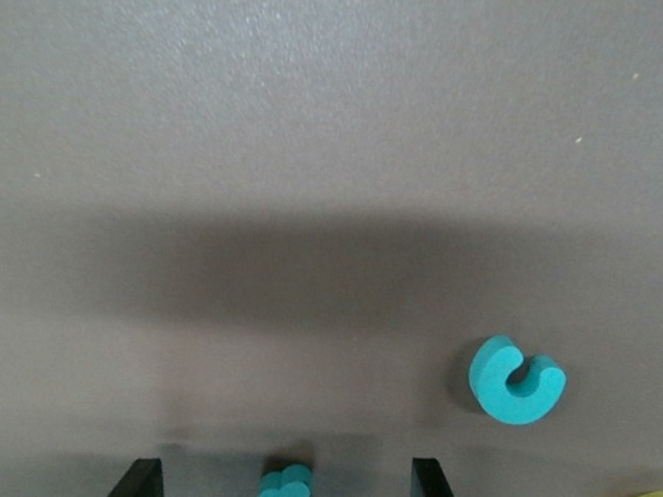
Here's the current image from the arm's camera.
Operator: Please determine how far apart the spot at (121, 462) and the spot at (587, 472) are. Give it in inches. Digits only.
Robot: 5.5
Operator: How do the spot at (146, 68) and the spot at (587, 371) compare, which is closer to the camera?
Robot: spot at (146, 68)
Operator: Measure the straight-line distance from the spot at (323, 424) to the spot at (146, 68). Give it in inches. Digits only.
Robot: 4.2
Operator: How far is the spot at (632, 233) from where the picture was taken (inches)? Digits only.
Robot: 5.9
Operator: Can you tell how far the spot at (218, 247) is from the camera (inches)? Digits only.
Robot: 5.7
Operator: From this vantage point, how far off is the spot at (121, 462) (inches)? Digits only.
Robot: 6.1
